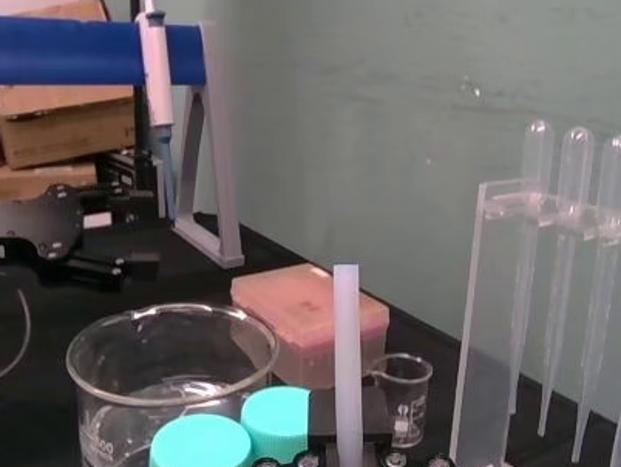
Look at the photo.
From where this photo was taken, how far away is the point at x=150, y=10? Measure in inches. No need to be exact. Just the number.
=> 24
From where this photo was taken, how far away is the point at x=431, y=17? Measure in inches. No need to be exact. Just the number.
=> 34
From where this photo was taken, how far away is the point at x=243, y=105? Measure in inches. No need to be exact. Just the number.
=> 55
From where this photo was taken, how far away is the point at x=533, y=325? Measure in inches. No need to be exact. Just the number.
=> 27
From where this photo was taken, how far away is the point at x=402, y=263? Measure in inches. No need to be exact. Just the number.
=> 40
From where this photo was taken, how far away is the point at x=312, y=300? Measure in inches. No need to be exact. Just the number.
=> 20
What depth does the camera see the point at x=465, y=424 at? Measure in inches. No need to be exact. Just the number.
=> 14
Checking: how far is the point at x=312, y=300 from the point at x=150, y=10? Measure in inches. No need to be exact. Just the number.
=> 14
